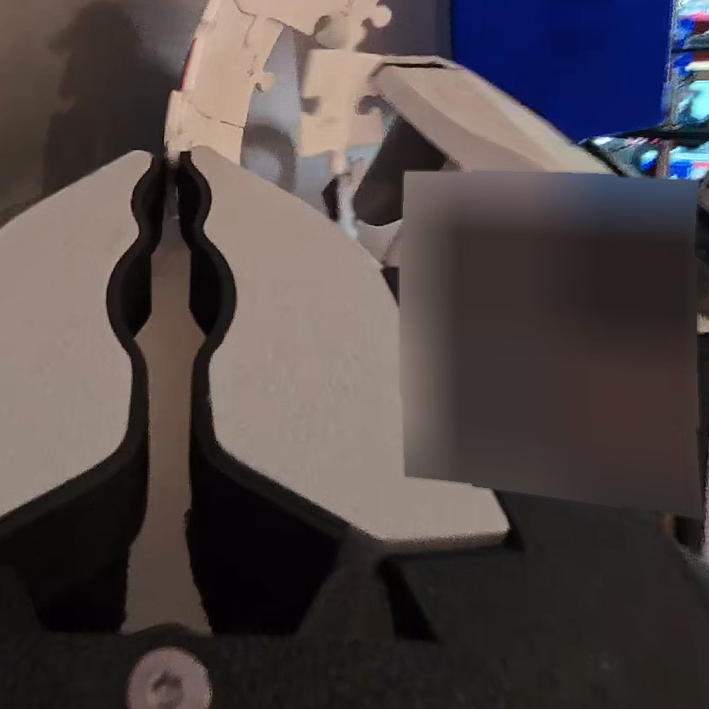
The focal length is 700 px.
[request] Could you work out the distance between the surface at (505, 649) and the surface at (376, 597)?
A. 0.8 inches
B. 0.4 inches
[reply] B. 0.4 inches
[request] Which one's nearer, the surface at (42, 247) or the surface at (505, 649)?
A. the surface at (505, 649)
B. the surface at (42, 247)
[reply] A. the surface at (505, 649)
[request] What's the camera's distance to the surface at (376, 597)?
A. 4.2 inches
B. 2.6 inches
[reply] B. 2.6 inches
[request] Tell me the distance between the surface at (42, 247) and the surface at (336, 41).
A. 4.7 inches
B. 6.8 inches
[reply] A. 4.7 inches
